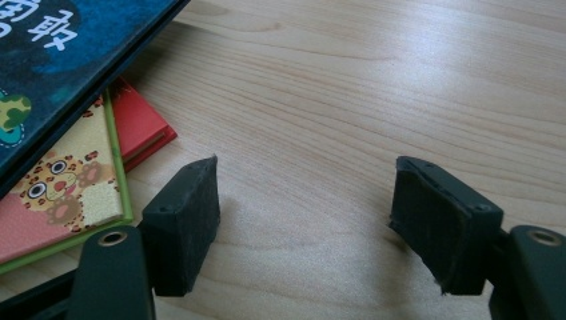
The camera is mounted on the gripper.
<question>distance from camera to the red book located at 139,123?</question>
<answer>116 mm</answer>
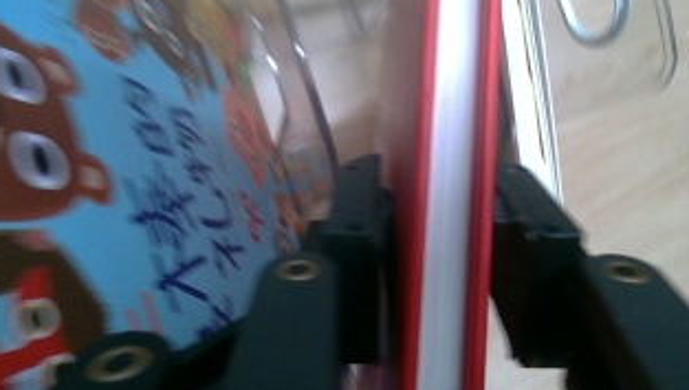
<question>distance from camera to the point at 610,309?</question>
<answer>62 mm</answer>
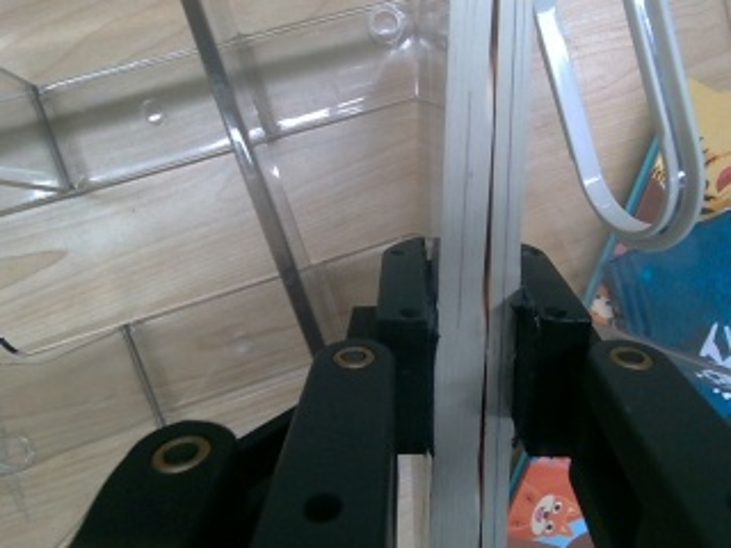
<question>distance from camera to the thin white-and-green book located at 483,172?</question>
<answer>87 mm</answer>
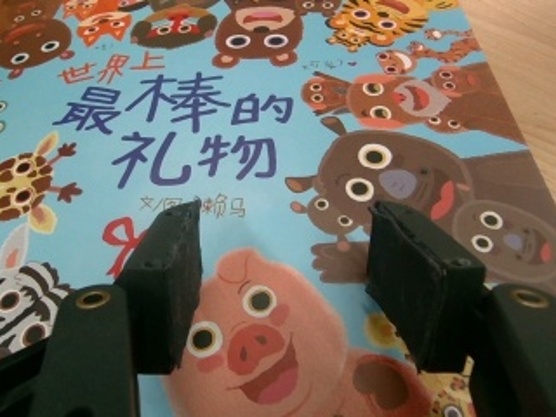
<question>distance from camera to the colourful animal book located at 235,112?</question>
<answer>152 mm</answer>
